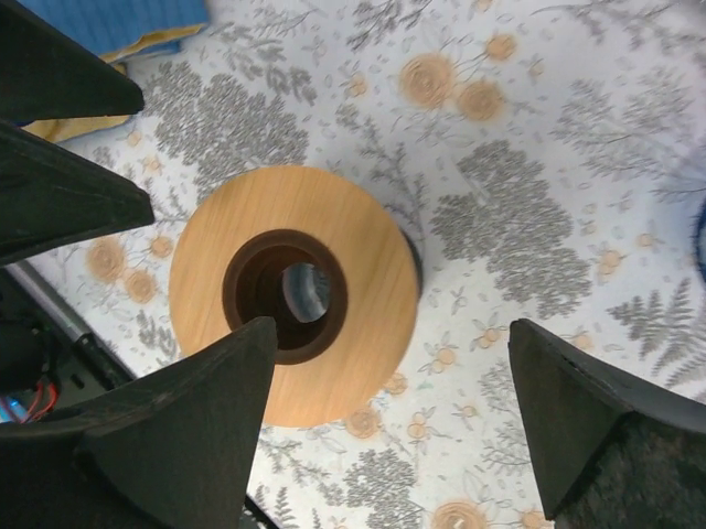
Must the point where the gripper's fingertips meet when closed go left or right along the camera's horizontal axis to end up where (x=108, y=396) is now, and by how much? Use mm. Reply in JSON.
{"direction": "left", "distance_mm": 56}

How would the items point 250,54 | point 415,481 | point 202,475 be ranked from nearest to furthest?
point 202,475 → point 415,481 → point 250,54

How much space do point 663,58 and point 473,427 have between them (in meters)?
0.282

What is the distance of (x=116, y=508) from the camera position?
0.069 meters

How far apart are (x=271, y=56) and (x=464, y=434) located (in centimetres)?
32.0

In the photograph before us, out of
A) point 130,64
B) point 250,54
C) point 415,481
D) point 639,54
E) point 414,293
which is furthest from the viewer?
point 130,64

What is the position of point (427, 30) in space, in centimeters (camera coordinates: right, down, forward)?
(5.4, -16.8, 33.9)

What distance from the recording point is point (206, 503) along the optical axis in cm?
9.9

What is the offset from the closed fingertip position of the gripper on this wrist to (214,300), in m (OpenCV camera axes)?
(-0.077, -0.003, 0.081)

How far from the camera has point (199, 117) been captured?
1.291 feet

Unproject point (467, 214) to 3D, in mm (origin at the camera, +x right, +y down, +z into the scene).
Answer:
(82, -36, 335)

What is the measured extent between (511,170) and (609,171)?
2.54 inches

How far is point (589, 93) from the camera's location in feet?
1.013

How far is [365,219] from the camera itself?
20.8 cm

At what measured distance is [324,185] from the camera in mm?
212

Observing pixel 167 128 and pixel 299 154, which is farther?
pixel 167 128

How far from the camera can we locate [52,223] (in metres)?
0.151

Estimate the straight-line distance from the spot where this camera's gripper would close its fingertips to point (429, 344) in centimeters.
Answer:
20.5

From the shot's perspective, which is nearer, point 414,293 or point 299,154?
point 414,293

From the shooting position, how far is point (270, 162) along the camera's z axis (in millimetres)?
377

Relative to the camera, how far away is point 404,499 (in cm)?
35.4

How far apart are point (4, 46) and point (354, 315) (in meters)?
0.176

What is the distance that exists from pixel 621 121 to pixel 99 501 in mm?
344

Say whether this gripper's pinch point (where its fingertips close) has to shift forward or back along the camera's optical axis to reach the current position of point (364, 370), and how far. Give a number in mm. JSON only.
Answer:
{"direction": "forward", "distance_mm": 61}

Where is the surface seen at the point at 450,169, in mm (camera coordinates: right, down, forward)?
(70, -68, 337)

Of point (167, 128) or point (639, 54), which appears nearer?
point (639, 54)

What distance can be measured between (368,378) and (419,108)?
8.43 inches
